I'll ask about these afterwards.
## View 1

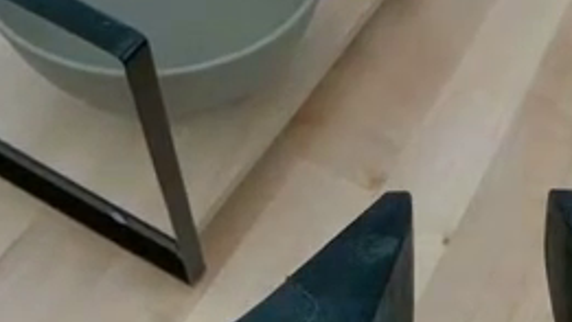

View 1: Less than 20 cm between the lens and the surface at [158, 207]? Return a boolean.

False

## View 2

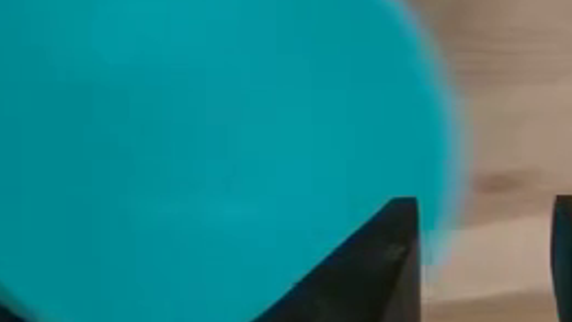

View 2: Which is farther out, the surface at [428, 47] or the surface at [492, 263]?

The surface at [492, 263]

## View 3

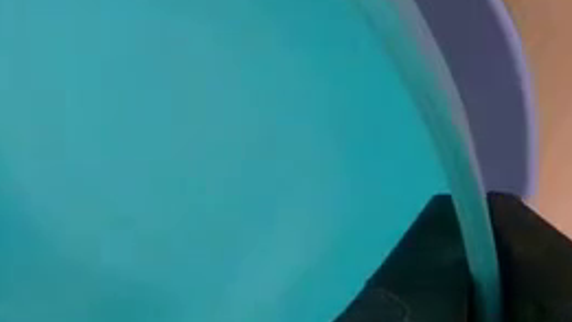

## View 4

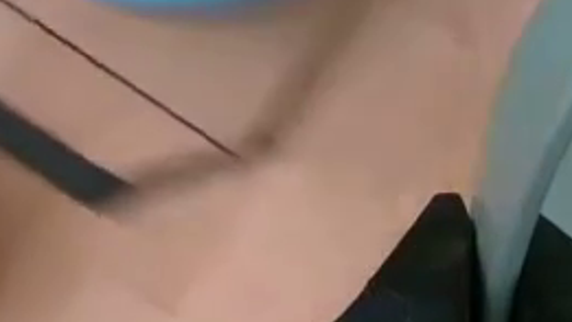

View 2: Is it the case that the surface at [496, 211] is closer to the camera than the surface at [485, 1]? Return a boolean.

False

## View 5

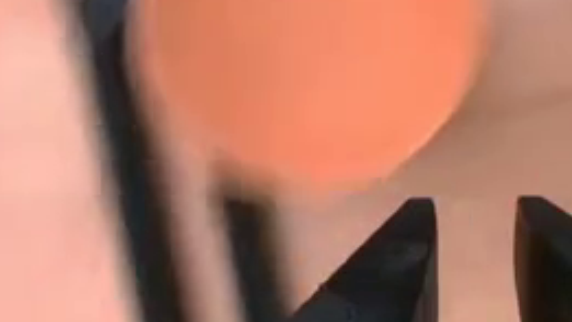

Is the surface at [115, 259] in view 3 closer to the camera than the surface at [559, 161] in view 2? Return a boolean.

True

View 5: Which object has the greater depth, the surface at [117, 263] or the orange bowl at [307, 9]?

The surface at [117, 263]

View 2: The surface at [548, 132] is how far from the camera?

24.9 cm

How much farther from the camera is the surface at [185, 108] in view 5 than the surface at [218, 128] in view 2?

5.8 cm

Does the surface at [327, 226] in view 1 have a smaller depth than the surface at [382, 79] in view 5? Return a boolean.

False

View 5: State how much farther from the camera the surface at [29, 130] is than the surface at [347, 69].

8.1 cm

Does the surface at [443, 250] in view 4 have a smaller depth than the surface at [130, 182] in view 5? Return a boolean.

True

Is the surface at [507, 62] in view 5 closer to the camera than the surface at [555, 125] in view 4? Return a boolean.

False

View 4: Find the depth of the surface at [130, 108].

37.1 cm

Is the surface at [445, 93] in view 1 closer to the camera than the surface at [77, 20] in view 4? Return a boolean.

False

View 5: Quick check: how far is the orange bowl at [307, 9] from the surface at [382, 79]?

4.6 cm

